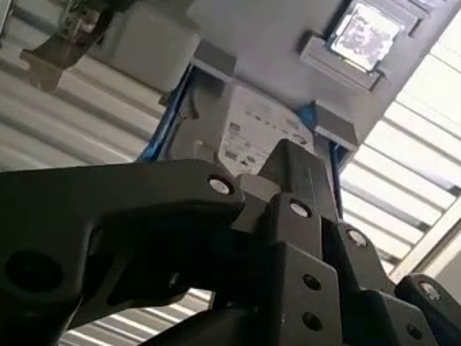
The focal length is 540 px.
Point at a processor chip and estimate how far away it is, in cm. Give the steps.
Location: (364, 37)
Edge pixels: (348, 61), (380, 12)
Size in pixels = sqrt((380 - 348)^2 + (61 - 12)^2) = 59 px
Actual size ≈ 3.5 cm
Depth = focal length * actual size / size in pixels = 540 * 3.5 / 59 = 32.0 cm
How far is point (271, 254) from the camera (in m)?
0.097
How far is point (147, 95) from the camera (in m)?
0.373
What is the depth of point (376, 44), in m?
0.333
